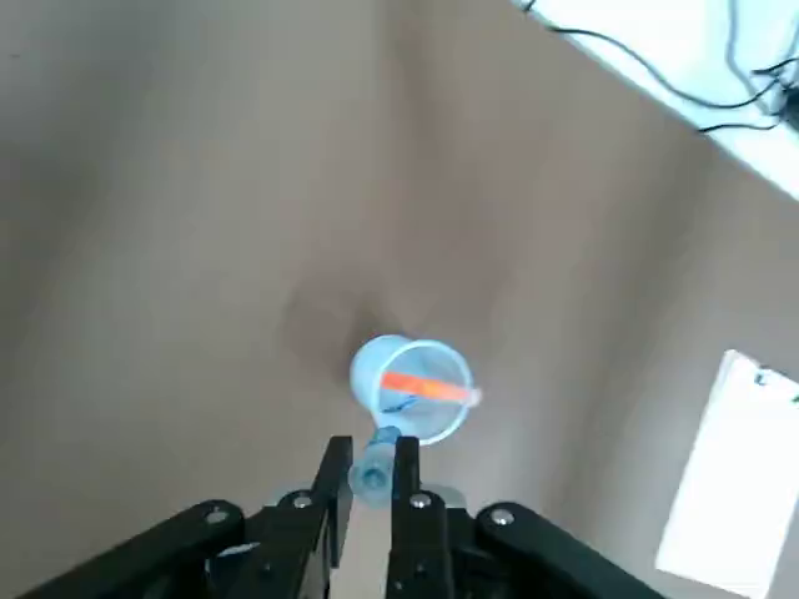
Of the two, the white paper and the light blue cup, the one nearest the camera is the light blue cup.
